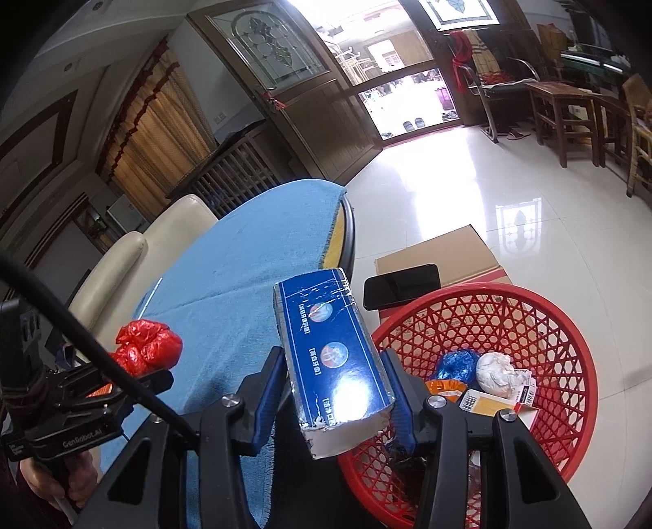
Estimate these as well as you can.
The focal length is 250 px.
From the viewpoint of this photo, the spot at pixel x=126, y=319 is 69.5 centimeters away.
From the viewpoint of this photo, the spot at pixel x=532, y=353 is 20.2 centimeters away.
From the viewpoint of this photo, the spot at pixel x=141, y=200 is 325.4 centimeters away.
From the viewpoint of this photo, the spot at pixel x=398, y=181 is 166.6 centimeters away.
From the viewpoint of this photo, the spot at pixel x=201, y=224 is 102.6 centimeters away.
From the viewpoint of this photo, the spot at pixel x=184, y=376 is 29.8 centimeters away.
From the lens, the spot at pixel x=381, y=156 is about 215.3 centimeters away.
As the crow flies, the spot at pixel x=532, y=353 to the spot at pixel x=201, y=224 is 121.9 centimeters.
